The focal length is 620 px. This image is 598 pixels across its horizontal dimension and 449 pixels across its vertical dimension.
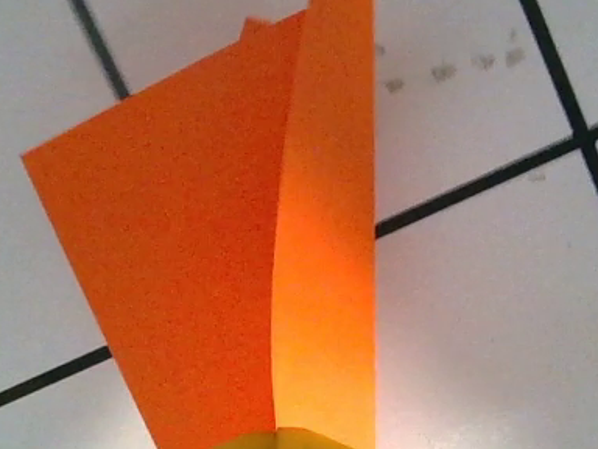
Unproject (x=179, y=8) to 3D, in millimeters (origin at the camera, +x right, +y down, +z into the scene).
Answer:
(-30, -54, 154)

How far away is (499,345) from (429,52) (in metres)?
0.078

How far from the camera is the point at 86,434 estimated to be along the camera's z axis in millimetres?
171

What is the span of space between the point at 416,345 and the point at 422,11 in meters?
0.085

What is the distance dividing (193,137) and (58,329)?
0.071m

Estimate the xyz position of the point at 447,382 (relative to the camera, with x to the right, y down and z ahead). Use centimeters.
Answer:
(4.0, 4.2, 16.6)

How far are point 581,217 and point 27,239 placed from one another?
0.146m

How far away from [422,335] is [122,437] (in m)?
0.089

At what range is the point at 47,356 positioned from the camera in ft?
0.552

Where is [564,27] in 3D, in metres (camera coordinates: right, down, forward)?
(0.064, -0.047, 0.152)

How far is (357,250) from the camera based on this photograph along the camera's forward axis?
0.149 metres

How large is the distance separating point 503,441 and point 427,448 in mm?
20

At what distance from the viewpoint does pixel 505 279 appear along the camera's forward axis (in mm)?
162

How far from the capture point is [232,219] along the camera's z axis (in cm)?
14.0

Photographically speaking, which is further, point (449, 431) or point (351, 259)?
point (449, 431)

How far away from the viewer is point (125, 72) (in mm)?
156

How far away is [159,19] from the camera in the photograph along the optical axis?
15.4cm

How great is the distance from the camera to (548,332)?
16.3 cm

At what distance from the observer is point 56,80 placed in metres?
0.157
